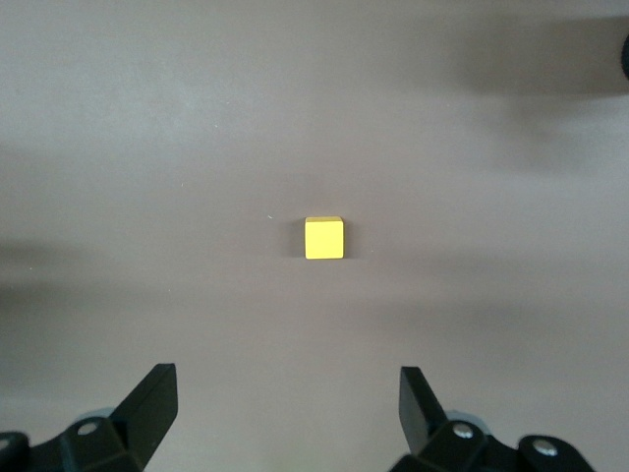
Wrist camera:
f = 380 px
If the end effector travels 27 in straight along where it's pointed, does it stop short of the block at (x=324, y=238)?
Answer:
no
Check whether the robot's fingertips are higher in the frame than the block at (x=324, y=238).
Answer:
no
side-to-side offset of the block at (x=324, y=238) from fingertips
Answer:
0.024 m to the right
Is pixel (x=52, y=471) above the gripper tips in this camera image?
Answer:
no
